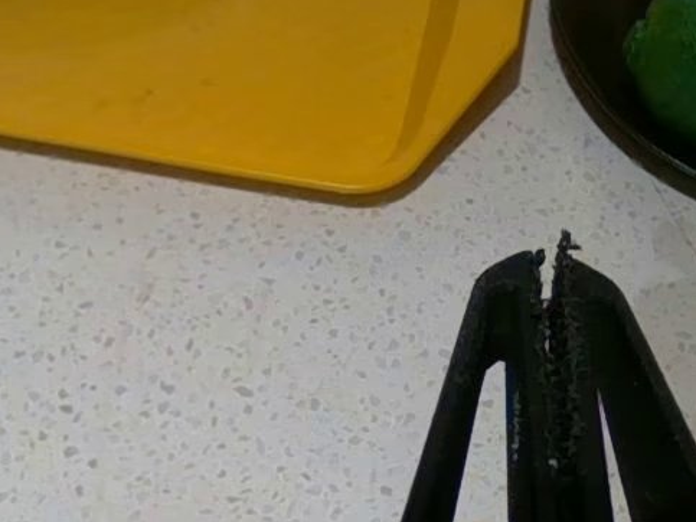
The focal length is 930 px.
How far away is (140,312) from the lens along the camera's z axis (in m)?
0.317

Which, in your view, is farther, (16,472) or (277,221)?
(277,221)

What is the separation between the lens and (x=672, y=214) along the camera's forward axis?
33.3cm

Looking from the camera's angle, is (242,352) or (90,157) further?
(90,157)

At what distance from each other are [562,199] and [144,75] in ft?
0.542

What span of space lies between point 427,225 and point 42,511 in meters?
0.155

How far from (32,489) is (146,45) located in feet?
0.585

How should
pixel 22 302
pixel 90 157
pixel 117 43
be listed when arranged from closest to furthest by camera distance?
1. pixel 22 302
2. pixel 90 157
3. pixel 117 43

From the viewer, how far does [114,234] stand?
0.333 meters

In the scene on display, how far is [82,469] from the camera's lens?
0.290m

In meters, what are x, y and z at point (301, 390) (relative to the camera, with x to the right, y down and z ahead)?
(-0.015, 0.042, 0.300)

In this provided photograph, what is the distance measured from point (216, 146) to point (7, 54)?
0.303 feet

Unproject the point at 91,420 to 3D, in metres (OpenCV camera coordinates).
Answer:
(-0.080, 0.050, 0.298)

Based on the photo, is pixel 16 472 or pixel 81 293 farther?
pixel 81 293

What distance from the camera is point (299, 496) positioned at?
0.927 ft

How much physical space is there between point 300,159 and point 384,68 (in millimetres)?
55

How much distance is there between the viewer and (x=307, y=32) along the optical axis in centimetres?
38.1

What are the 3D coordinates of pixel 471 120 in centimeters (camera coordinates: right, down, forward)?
(4.8, -5.3, 35.7)

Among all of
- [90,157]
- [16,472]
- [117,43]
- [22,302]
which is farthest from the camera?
[117,43]

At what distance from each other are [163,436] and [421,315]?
9.2cm

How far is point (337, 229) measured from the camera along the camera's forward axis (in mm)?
332

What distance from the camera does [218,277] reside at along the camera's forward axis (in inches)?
12.72

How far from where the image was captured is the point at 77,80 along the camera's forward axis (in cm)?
36.9
